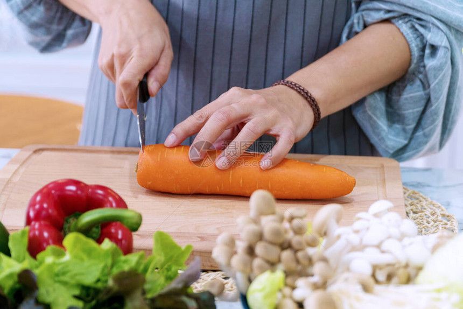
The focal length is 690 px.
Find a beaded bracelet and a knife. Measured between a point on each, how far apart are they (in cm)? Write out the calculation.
Beaded bracelet: at (306, 96), depth ≈ 75.0 cm
Knife: at (141, 109), depth ≈ 74.4 cm
Gap across the image ≈ 17.9 cm
Depth gap = 75.0 - 74.4 = 0.6 cm
Straight-line distance = √(gap across the image² + depth gap²) = √(17.9² + 0.6²) = 17.9 cm
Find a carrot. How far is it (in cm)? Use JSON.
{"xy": [238, 176], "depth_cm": 73.7}
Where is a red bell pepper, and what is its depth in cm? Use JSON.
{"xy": [68, 210], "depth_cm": 53.2}
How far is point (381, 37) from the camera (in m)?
0.782
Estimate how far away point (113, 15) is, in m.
0.772
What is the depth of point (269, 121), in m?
0.719
